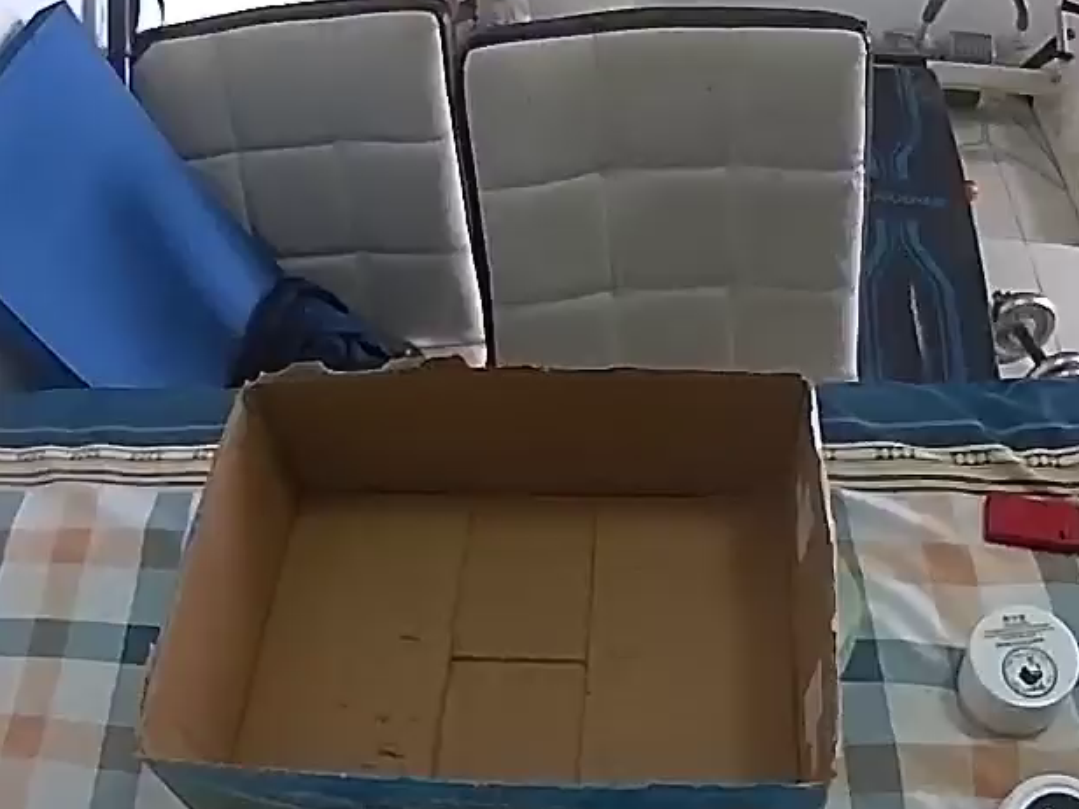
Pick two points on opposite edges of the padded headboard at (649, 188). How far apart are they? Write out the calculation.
True span: about 37.8 cm
Edge pixels: (476, 182), (863, 197)
Span in the image = sqrt((863 - 476)^2 + (197 - 182)^2) = 387 px
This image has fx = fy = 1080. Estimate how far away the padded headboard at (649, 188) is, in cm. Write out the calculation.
Distance = focal length * true span / span in the image = 1080 * 37.8 / 387 = 105.5 cm
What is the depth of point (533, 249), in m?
1.053
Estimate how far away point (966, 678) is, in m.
0.579
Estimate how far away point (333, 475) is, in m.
0.682
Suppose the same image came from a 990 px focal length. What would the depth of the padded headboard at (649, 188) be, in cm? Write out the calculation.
Distance = focal length * true span / span in the image = 990 * 37.8 / 387 = 96.7 cm
